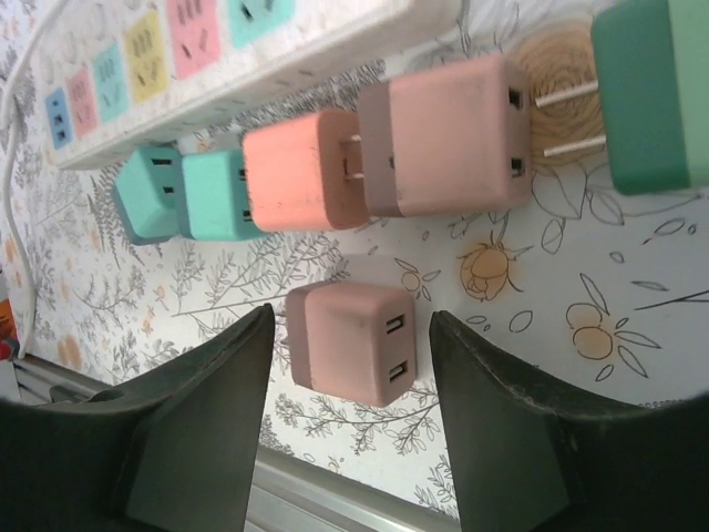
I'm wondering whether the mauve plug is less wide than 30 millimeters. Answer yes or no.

no

